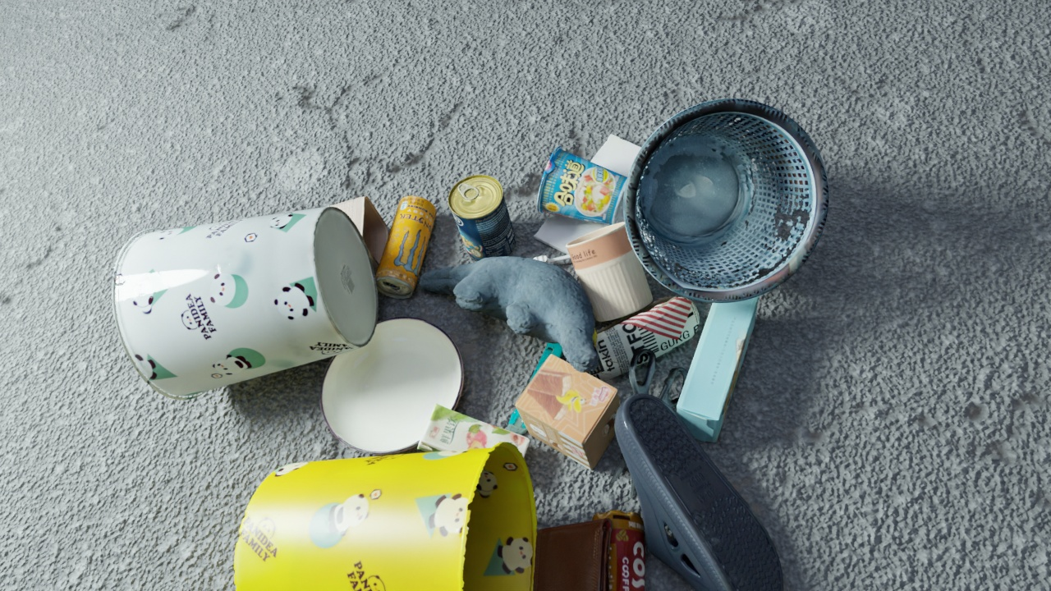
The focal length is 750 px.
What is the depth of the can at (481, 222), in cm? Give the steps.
Opposite edges: (470, 176), (491, 256)
Physical span parallel to the image plane: about 11.6 cm
Apparent span = sqrt((491 - 470)^2 + (256 - 176)^2) = 83 px
Distance = focal length * physical span / apparent span = 750 * 11.6 / 83 = 104.8 cm
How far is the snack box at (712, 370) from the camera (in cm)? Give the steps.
Opposite edges: (740, 301), (697, 439)
Physical span parallel to the image plane: about 17.2 cm
Apparent span = sqrt((740 - 697)^2 + (439 - 301)^2) = 145 px
Distance = focal length * physical span / apparent span = 750 * 17.2 / 145 = 89.0 cm
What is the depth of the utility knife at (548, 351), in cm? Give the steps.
Opposite edges: (557, 343), (514, 432)
Physical span parallel to the image plane: about 12.7 cm
Apparent span = sqrt((557 - 514)^2 + (432 - 343)^2) = 99 px
Distance = focal length * physical span / apparent span = 750 * 12.7 / 99 = 96.2 cm
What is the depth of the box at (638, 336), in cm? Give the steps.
Opposite edges: (593, 375), (699, 325)
Physical span parallel to the image plane: about 14.7 cm
Apparent span = sqrt((699 - 593)^2 + (375 - 325)^2) = 117 px
Distance = focal length * physical span / apparent span = 750 * 14.7 / 117 = 94.2 cm
